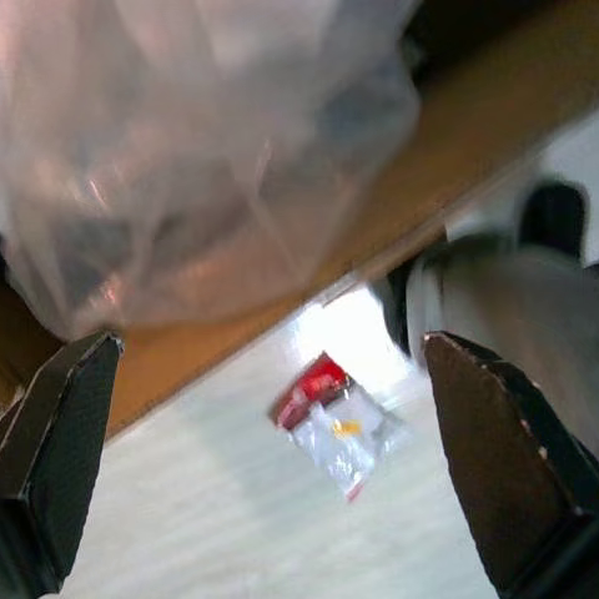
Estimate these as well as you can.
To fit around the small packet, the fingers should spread 4.4 inches.
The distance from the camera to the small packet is 26.0 inches.
